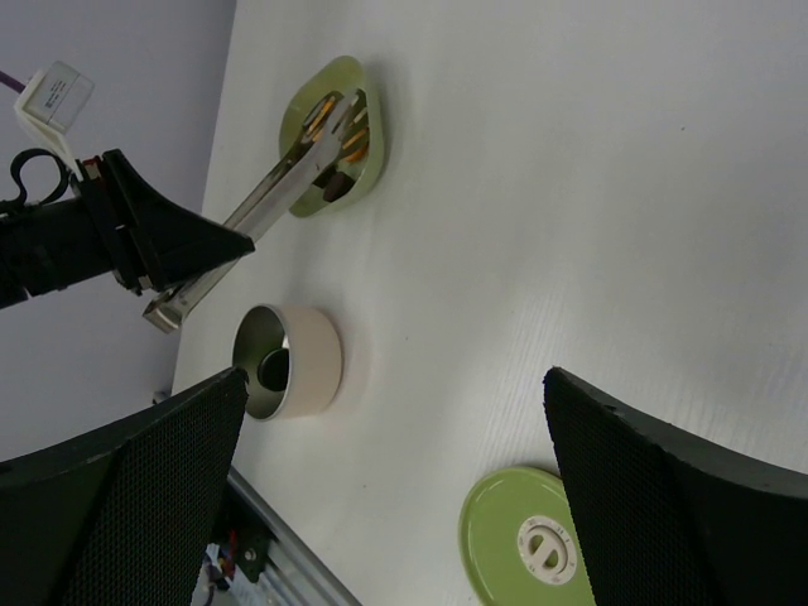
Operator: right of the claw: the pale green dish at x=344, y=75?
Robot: no
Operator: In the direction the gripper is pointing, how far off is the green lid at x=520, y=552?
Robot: 0.7 cm more.
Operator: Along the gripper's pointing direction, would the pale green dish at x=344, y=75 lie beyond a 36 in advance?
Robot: no
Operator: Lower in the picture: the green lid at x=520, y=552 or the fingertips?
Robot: The green lid at x=520, y=552 is lower in the picture.
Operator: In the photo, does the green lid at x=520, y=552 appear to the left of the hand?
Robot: no
